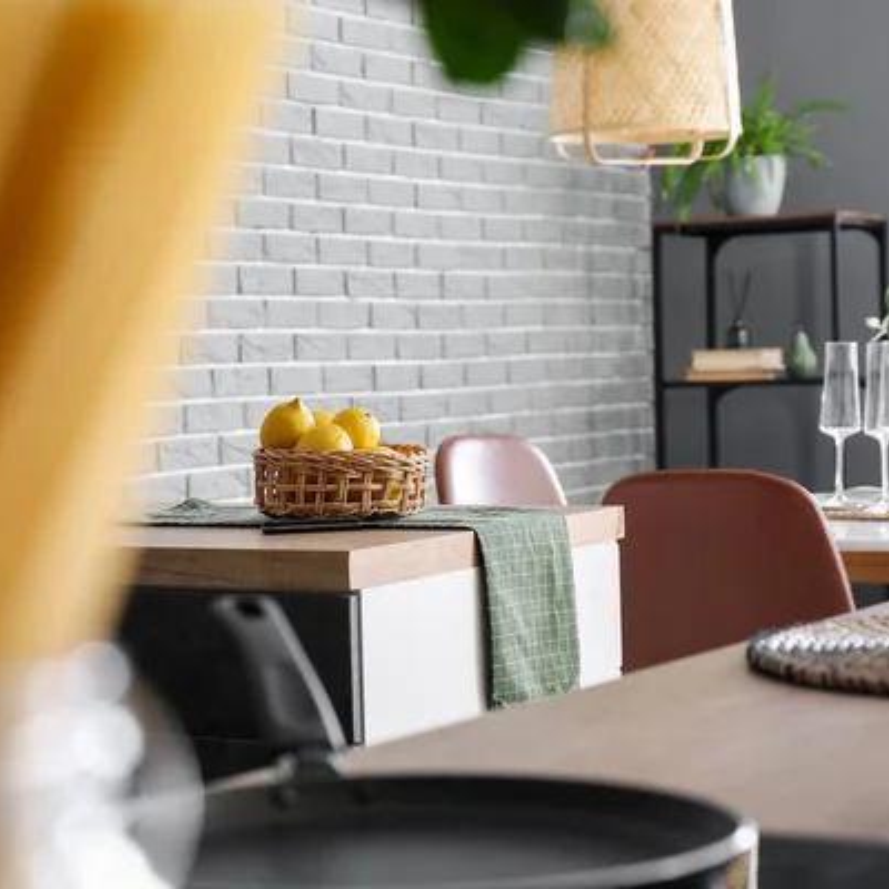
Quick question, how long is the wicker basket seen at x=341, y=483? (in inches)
8.3in
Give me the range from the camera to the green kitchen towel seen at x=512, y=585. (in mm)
4136mm
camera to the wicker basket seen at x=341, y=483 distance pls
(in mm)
4097mm
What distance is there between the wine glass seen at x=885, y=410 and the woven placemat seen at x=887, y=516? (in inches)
6.2in
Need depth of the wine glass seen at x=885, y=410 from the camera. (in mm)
4609mm
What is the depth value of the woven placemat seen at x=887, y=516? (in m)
4.553m
